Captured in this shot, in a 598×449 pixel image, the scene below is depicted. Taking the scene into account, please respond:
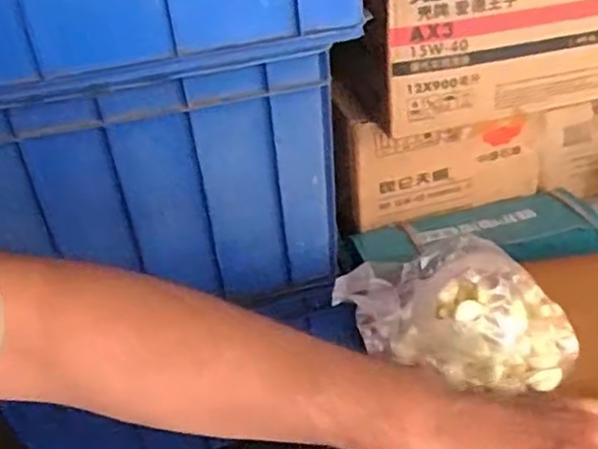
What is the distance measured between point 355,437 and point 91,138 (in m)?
0.468

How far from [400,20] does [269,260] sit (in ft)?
1.040

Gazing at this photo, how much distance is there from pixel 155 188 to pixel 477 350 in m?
0.399

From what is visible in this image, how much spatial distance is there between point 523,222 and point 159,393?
0.656 metres

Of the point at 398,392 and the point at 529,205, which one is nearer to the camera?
the point at 398,392

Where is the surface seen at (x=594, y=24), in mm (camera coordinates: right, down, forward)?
(330, -224, 762)

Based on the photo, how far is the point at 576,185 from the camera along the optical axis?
101.6 cm

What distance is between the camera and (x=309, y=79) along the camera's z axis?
28.43 inches

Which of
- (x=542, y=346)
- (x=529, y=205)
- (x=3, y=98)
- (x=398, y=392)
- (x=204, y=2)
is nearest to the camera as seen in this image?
(x=398, y=392)

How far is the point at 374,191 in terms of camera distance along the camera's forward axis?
0.906m

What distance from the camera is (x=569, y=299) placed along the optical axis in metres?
0.633

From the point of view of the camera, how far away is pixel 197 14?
0.737 m

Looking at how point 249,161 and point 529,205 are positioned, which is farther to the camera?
point 529,205

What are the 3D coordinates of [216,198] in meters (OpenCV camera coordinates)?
(-0.093, -0.029, 0.781)

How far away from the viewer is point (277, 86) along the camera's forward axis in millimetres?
717

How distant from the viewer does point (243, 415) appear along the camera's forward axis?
376 millimetres

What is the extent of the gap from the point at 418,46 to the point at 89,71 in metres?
0.346

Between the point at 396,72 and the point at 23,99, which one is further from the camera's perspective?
the point at 396,72

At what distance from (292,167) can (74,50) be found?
0.893 feet

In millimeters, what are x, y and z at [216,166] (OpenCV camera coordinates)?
(-91, -64, 759)

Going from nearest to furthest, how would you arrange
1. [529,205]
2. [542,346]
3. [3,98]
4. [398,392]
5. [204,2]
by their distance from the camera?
[398,392] < [542,346] < [3,98] < [204,2] < [529,205]

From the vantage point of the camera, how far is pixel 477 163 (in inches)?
36.27

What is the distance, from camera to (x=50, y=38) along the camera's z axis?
0.734 metres
